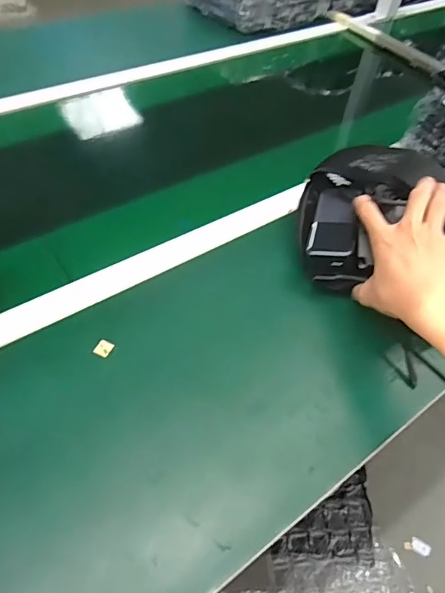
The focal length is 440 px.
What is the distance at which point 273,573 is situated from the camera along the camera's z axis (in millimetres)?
942

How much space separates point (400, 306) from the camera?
0.401 meters

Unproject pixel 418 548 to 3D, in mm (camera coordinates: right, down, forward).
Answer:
(447, 573, 1017)

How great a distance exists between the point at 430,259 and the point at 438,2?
4.385 ft

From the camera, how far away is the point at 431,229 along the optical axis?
44.6 cm

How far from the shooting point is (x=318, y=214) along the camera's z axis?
0.561 m

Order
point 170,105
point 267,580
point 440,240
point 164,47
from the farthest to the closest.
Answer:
point 164,47
point 170,105
point 267,580
point 440,240

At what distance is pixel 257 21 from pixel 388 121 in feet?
1.262

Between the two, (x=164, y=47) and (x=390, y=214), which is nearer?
(x=390, y=214)

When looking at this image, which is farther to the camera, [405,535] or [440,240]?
[405,535]

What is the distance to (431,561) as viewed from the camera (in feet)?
3.302

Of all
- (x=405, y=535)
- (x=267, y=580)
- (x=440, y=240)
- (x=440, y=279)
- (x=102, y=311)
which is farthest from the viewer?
(x=405, y=535)

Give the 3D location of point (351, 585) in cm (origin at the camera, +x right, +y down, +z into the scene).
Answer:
(27.2, 60.8, 94.7)

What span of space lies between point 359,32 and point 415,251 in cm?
88.6

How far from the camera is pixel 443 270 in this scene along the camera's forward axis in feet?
1.319

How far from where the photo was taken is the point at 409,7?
4.045 ft

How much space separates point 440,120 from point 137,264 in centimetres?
49.5

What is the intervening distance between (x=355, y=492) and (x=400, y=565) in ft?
0.543

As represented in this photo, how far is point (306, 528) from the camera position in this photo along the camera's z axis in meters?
0.995

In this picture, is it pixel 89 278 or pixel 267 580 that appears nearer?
pixel 89 278

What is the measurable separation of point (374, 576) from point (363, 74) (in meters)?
1.284

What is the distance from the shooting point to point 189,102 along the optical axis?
119.6 cm

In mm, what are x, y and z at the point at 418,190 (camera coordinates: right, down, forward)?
(215, -117, 478)
